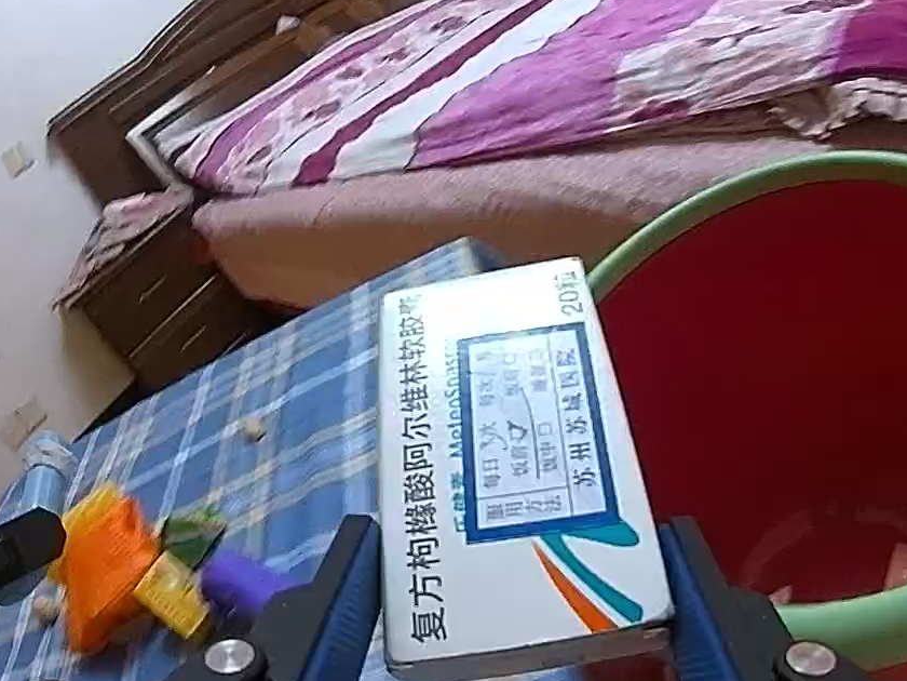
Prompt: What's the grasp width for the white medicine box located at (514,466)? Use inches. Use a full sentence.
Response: For the white medicine box located at (514,466), the width is 1.9 inches.

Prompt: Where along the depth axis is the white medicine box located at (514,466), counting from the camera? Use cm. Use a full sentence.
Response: The range from the camera to the white medicine box located at (514,466) is 12.1 centimeters.

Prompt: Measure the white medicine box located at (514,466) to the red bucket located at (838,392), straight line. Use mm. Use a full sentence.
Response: The vector from the white medicine box located at (514,466) to the red bucket located at (838,392) has a length of 315 millimeters.

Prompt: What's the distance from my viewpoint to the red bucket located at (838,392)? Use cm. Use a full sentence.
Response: The distance between the lens and the red bucket located at (838,392) is 36.9 centimeters.

